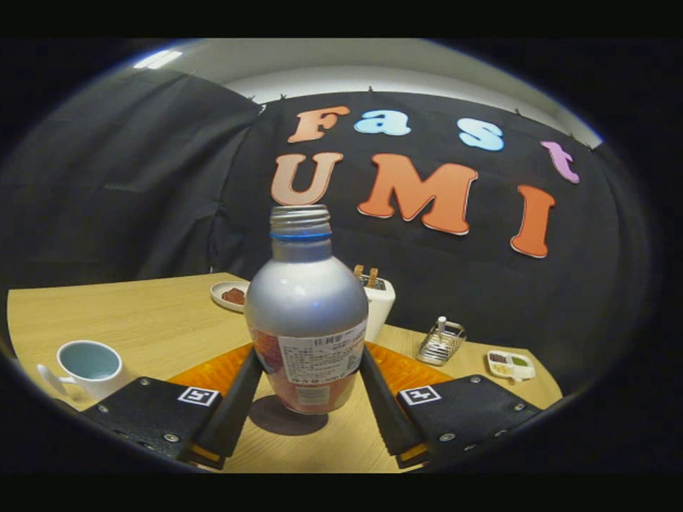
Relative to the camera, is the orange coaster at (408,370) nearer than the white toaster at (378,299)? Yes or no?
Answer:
Yes.
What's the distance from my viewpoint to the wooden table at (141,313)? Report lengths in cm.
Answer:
36.5 centimetres.
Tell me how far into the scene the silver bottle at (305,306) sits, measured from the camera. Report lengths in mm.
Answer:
91 millimetres.
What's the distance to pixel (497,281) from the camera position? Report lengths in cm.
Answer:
71.7 centimetres.
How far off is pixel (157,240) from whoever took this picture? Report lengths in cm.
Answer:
77.7 centimetres.
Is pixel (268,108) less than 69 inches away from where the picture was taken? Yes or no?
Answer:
Yes.
